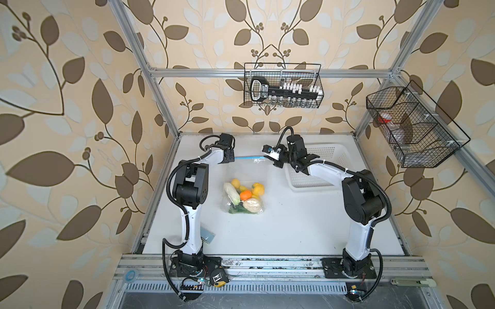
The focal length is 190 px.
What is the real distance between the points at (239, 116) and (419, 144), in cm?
87.1
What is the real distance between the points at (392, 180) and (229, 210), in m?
0.83
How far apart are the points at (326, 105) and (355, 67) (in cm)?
23.2
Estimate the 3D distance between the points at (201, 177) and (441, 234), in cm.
90.0
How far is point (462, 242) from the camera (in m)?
0.63
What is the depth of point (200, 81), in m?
0.99
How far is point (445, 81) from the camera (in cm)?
69.0
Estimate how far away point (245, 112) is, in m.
1.14
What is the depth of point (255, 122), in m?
1.20
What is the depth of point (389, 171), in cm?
99.1
